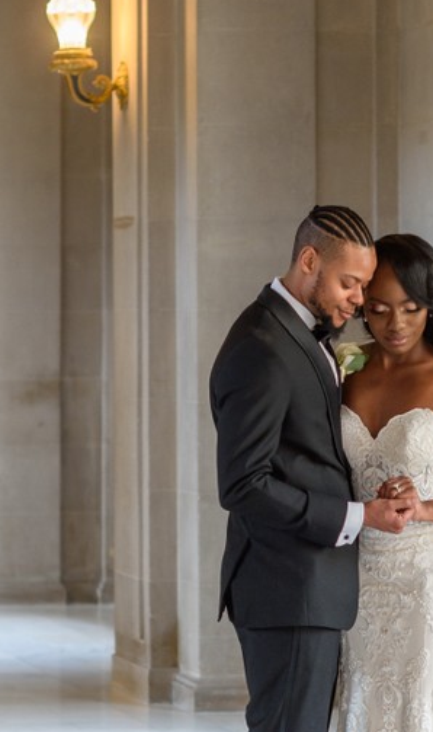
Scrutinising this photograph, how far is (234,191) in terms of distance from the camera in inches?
440

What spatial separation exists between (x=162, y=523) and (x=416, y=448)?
18.4 feet

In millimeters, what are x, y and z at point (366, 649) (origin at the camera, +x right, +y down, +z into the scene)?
(387, 730, 6127)

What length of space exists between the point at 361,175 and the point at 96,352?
492cm

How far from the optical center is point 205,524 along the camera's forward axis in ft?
36.9

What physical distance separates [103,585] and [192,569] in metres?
4.57

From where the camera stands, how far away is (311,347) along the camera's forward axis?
19.6 feet

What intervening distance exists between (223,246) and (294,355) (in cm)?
529

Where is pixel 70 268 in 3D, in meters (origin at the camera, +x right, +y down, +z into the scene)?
(-0.97, -0.65, 15.96)

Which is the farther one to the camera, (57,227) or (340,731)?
(57,227)

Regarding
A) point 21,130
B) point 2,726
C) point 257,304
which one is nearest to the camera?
point 257,304

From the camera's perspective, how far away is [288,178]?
443 inches

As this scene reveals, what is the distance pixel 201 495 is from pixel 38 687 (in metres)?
1.48

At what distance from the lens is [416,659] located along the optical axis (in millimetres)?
6050

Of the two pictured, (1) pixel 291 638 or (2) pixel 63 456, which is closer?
(1) pixel 291 638

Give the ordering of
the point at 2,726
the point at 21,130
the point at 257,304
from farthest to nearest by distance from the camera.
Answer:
1. the point at 21,130
2. the point at 2,726
3. the point at 257,304

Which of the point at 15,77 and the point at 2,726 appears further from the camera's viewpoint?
the point at 15,77

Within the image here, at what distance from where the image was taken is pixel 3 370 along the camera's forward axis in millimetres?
15798

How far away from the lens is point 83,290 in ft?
52.4

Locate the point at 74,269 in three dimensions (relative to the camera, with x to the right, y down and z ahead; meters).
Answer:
(-0.95, -0.64, 15.97)

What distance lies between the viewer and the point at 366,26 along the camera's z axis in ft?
37.3

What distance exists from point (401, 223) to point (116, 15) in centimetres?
194

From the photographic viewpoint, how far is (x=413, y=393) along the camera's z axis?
20.2ft
